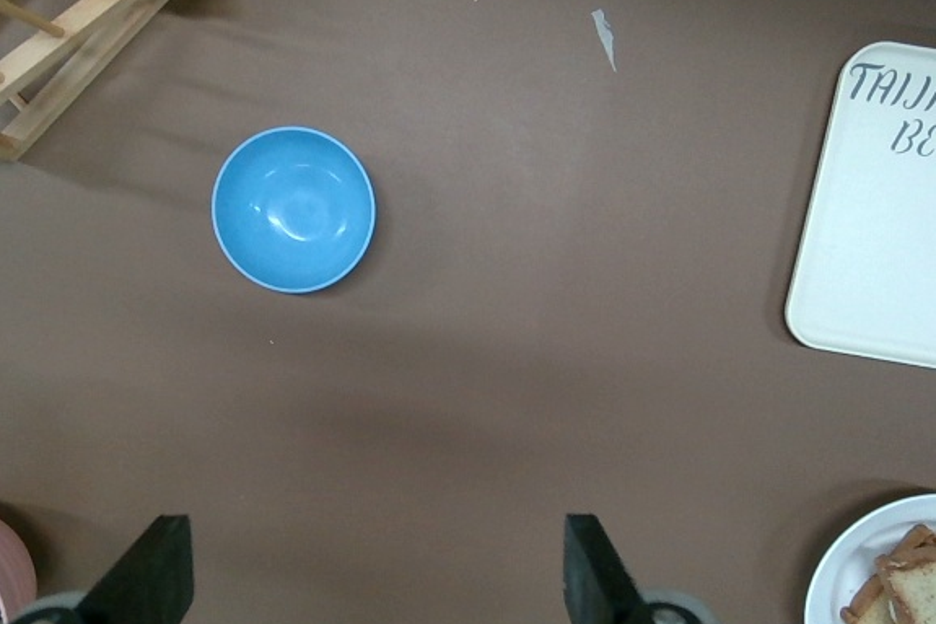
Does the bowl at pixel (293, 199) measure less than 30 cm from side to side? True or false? true
